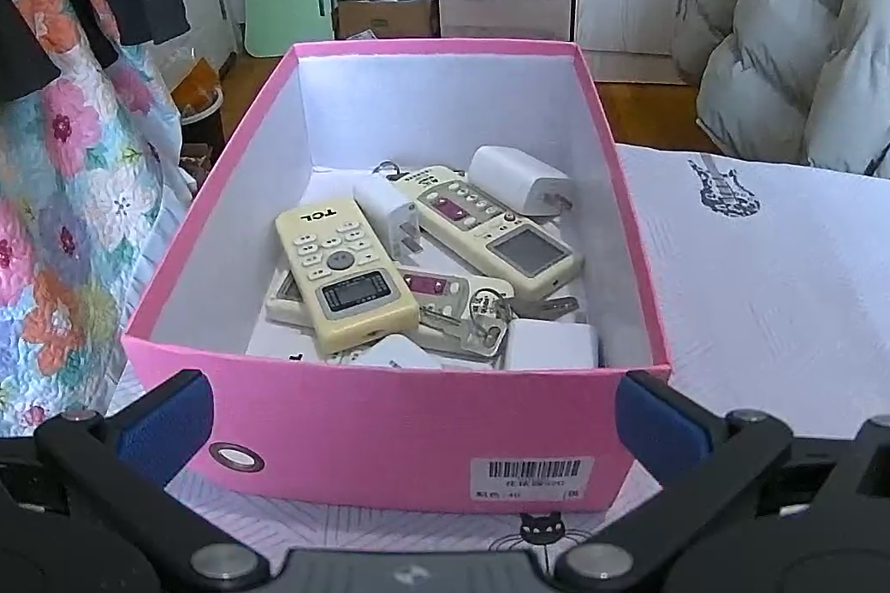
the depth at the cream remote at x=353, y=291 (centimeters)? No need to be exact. About 35 cm
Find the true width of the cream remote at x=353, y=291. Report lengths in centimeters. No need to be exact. About 5 cm
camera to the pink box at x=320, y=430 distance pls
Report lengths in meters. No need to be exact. About 0.23 m
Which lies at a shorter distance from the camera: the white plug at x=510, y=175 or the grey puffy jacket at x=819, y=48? The white plug
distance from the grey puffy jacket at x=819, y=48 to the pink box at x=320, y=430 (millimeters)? About 1014 mm
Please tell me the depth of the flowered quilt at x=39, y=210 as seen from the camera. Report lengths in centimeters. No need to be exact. About 93 cm
